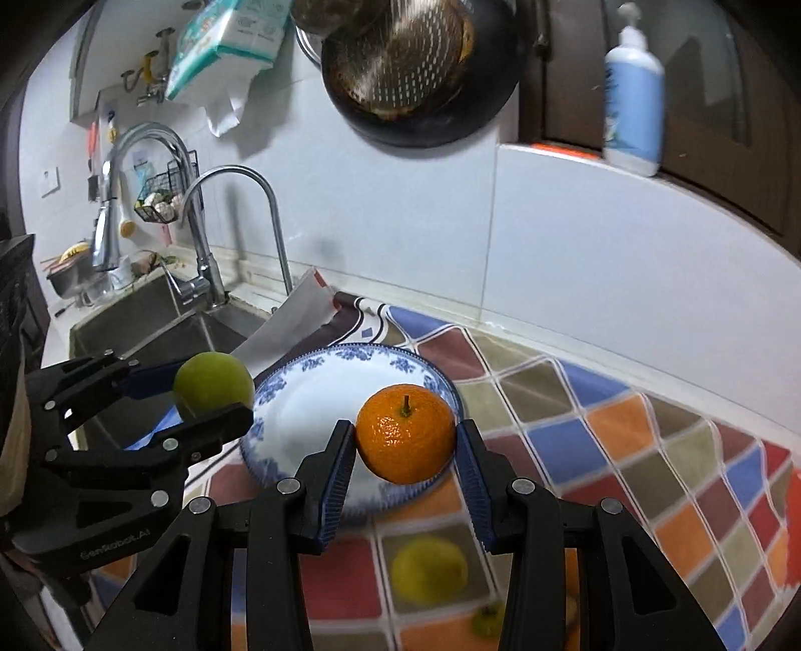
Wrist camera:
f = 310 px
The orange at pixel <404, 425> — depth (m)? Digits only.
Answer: 0.103
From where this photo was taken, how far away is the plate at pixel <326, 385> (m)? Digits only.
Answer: 0.331
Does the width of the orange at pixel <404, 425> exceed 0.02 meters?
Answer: Yes.
